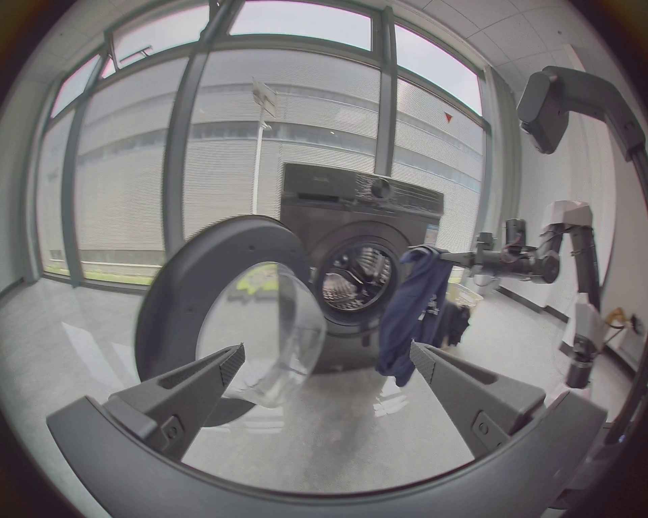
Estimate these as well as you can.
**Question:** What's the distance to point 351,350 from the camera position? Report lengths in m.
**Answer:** 0.689 m

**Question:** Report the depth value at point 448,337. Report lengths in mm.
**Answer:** 806 mm

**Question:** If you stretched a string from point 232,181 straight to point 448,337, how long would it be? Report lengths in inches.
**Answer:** 66.1 in

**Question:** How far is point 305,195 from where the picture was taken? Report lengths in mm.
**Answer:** 472 mm

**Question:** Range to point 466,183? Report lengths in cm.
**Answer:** 145.5 cm

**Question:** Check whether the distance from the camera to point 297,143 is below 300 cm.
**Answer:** Yes

